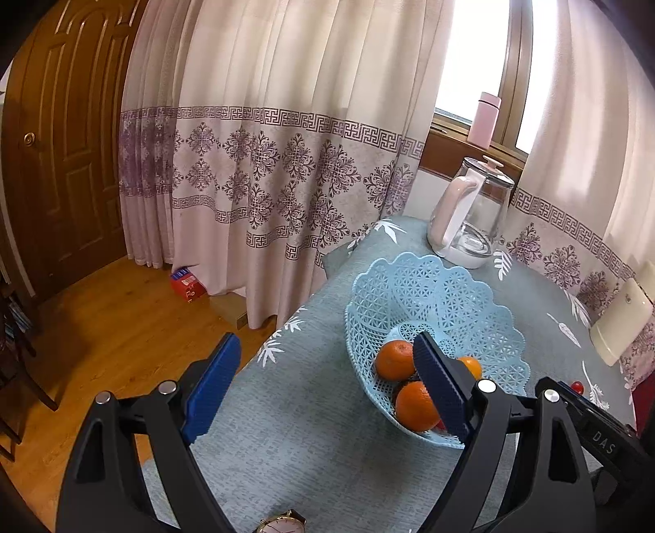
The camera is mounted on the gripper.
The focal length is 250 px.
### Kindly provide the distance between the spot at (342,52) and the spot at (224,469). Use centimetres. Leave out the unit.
79.7

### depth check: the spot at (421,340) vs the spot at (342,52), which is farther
spot at (342,52)

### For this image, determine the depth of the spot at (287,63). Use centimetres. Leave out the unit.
51.4

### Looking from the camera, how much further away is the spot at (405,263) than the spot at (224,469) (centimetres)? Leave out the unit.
15.5

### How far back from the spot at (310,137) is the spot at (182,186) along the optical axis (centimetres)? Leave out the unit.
31.4

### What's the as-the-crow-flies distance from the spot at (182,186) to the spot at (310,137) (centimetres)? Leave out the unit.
65.5

